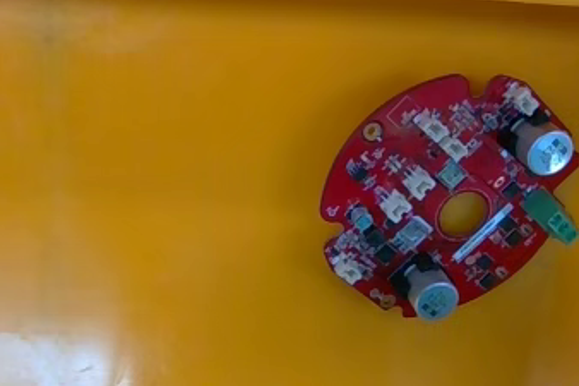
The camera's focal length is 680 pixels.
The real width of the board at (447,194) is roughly 90 mm.
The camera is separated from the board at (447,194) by 231 mm.
